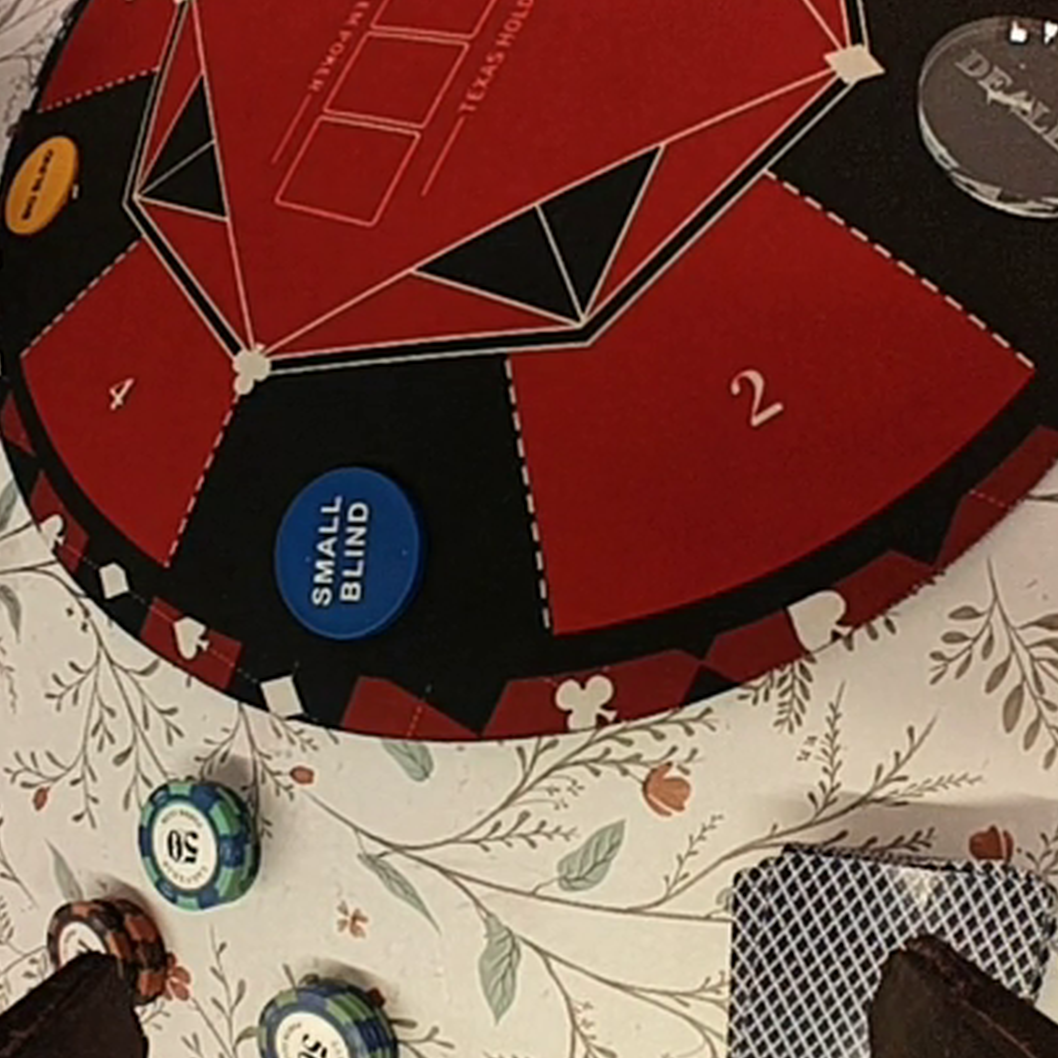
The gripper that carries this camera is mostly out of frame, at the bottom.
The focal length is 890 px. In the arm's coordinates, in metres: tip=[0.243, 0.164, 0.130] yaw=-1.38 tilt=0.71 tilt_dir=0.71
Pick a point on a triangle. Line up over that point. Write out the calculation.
Triangle: pixel (586, 218)
Spot straight below the gripper: (705, 840)
Error right in the picture ≈ -0.021 m
Error up in the picture ≈ 0.166 m
Picture right, in the arm's axes = (cos(yaw), sin(yaw)) = (cos(-1.38), sin(-1.38)) = (0.190, -0.982)
Picture up, in the arm's axes = (-sin(yaw), cos(yaw)) = (0.982, 0.190)
Move = error right * picture right + error up * picture up = -0.021 * (0.190, -0.982) + 0.166 * (0.982, 0.190) = (0.159, 0.052) m
Target = tip + move = (0.243, 0.164) + (0.159, 0.052) = (0.402, 0.216) m
Length of the move = sqrt(0.159^2 + 0.052^2) = 0.167 m
Lined up to begin with (within 0.02 m)? 0.167 >= 0.02, so no
